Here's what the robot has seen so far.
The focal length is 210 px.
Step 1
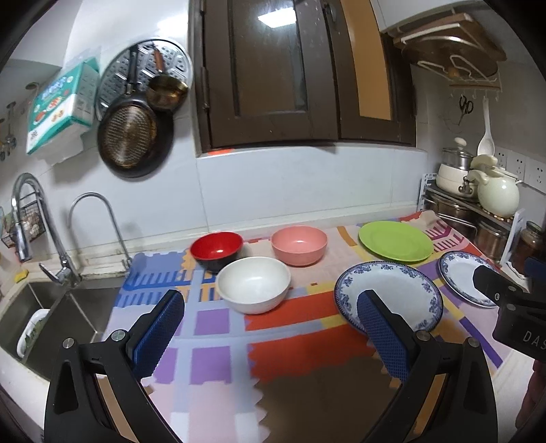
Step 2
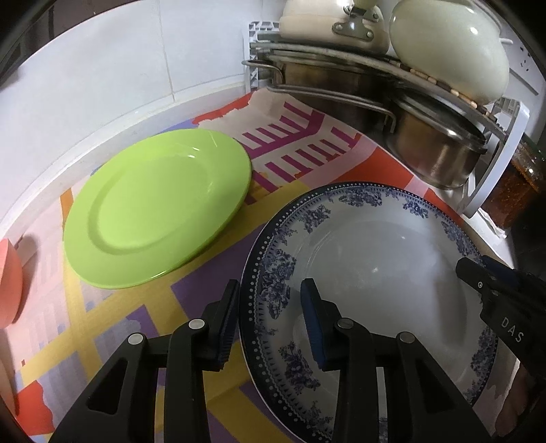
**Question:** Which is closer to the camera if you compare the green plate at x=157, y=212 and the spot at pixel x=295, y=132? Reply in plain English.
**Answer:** The green plate at x=157, y=212 is closer to the camera.

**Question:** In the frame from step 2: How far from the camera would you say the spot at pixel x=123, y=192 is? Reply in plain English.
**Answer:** Approximately 193 mm.

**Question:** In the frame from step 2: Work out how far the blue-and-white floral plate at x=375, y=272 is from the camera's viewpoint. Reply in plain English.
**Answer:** Roughly 138 mm.

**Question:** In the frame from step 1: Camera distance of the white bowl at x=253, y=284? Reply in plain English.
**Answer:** 398 mm.

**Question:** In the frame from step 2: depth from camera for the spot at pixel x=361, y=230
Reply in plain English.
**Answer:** The spot at pixel x=361, y=230 sits about 157 mm away.

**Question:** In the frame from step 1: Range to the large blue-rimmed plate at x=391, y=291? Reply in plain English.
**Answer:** Close to 344 mm.

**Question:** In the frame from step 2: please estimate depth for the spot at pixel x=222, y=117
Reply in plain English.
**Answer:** Maybe 292 mm.

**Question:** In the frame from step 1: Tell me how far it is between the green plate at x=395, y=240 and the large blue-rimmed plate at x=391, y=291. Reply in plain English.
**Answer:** About 213 mm apart.

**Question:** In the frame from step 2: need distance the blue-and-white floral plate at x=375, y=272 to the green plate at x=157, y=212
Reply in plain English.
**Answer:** 195 mm

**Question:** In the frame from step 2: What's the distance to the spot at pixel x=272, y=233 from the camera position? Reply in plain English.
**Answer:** It's about 140 mm away.

